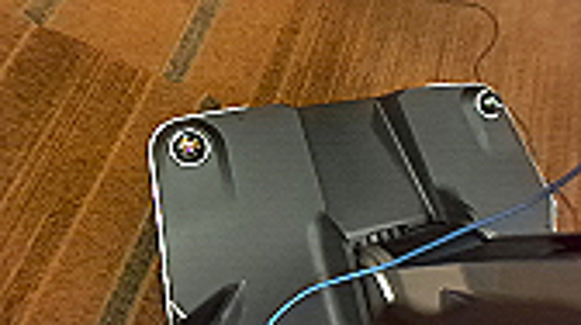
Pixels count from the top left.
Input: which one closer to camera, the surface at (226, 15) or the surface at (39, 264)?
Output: surface at (39, 264)
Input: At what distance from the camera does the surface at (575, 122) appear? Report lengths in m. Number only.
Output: 1.065
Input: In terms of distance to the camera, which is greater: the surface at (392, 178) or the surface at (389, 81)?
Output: surface at (389, 81)
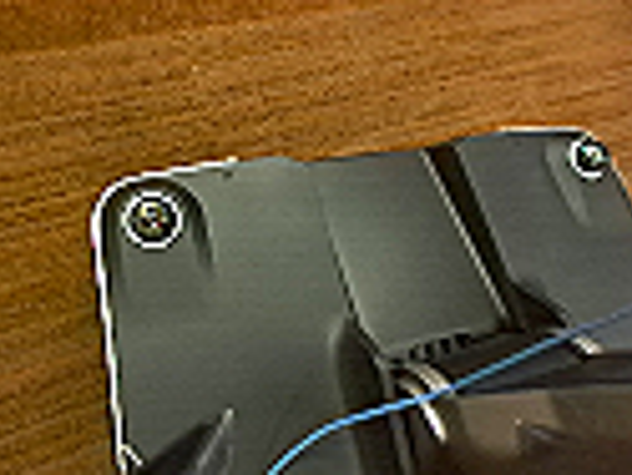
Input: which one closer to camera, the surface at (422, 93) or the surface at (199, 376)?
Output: surface at (199, 376)
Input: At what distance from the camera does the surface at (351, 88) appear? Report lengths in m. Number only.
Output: 0.876
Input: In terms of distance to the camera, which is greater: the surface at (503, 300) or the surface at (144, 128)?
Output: surface at (144, 128)
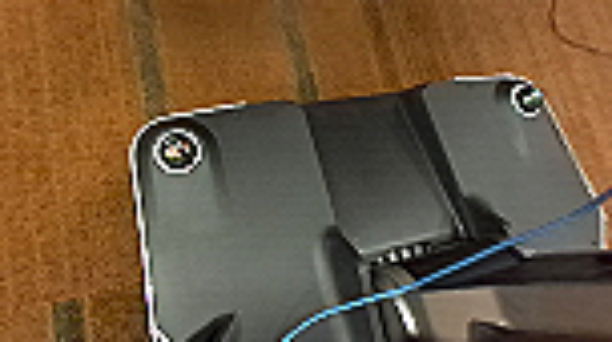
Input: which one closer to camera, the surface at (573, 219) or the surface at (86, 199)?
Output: surface at (573, 219)
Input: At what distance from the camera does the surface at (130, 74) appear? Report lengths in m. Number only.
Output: 0.715
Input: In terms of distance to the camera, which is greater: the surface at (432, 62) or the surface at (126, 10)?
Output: surface at (432, 62)
